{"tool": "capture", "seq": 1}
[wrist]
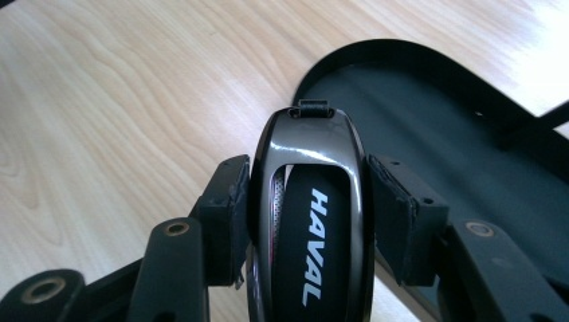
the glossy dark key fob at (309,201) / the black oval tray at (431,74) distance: 222 mm.
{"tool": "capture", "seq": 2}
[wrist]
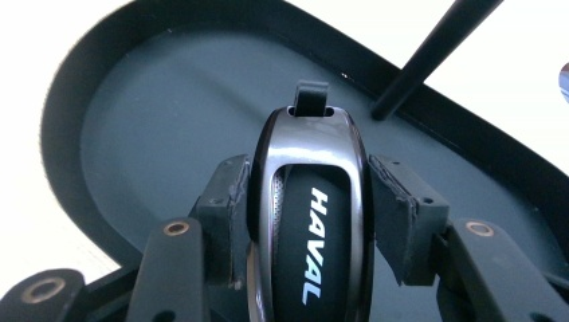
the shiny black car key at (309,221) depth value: 84 mm.
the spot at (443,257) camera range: 67 mm.
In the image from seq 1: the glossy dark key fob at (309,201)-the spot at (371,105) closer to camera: The glossy dark key fob at (309,201).
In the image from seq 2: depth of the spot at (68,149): 150 mm.
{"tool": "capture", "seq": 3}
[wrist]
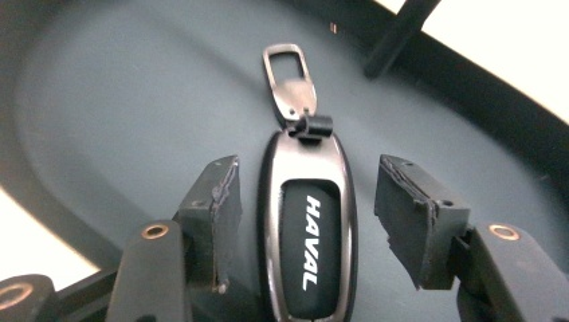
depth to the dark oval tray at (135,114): 139 mm.
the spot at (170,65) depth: 148 mm.
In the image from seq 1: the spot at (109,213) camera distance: 227 mm.
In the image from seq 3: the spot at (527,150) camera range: 148 mm.
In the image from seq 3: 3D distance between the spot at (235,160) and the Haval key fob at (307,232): 34 mm.
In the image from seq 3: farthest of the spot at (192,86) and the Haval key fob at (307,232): The spot at (192,86).
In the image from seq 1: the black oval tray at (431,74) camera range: 250 mm.
